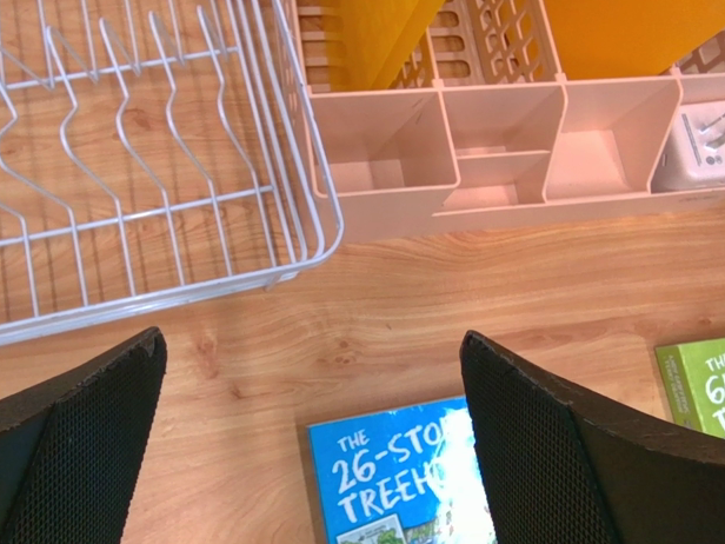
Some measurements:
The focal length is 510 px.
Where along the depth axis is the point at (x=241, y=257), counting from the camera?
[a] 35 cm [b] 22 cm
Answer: [a]
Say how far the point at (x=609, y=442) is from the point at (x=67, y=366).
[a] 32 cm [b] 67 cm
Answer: [a]
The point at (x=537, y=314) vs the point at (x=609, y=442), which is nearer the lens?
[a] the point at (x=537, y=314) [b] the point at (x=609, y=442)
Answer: [b]
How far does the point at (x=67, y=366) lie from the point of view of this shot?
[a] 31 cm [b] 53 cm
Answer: [a]
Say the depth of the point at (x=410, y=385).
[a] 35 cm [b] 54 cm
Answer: [a]
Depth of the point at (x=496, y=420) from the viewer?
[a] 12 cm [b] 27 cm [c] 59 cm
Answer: [a]
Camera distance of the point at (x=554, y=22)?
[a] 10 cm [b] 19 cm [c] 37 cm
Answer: [c]
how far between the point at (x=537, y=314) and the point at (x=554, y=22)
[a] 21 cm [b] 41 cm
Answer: [a]
